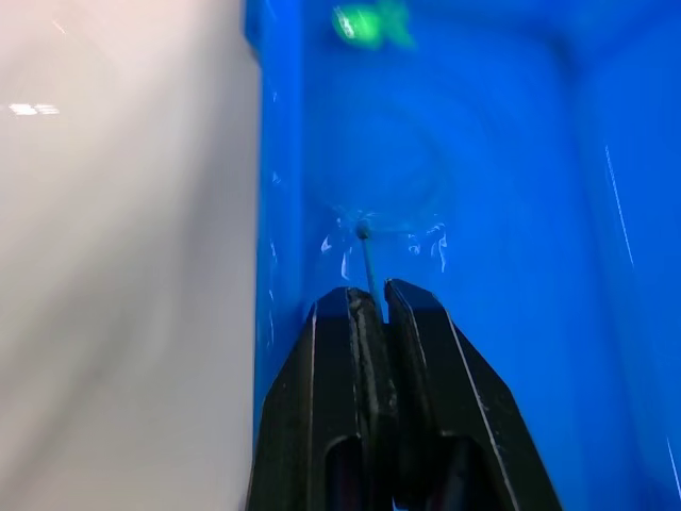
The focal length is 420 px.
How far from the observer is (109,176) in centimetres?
17.4

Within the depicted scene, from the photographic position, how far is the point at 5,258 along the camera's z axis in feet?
0.51

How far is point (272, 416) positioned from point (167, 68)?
0.18 m

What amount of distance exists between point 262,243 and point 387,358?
39 mm

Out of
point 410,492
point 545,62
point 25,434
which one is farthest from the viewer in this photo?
point 545,62

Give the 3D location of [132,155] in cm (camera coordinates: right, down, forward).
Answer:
(-9.0, -4.2, 17.8)

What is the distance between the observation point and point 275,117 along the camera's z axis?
9.9 centimetres

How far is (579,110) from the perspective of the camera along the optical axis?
204mm

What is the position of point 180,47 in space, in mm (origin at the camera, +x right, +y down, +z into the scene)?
(-74, -96, 191)

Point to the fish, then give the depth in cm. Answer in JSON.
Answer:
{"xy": [362, 25], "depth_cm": 17.5}

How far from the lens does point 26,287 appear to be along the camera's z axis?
0.510 ft

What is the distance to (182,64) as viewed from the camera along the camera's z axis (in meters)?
0.19

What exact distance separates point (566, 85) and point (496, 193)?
76 mm

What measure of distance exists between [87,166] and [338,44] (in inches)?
4.62

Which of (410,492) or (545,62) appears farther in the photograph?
(545,62)

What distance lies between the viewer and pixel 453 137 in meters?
0.18

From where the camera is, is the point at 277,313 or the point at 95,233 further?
the point at 95,233

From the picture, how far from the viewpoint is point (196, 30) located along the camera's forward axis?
0.19m
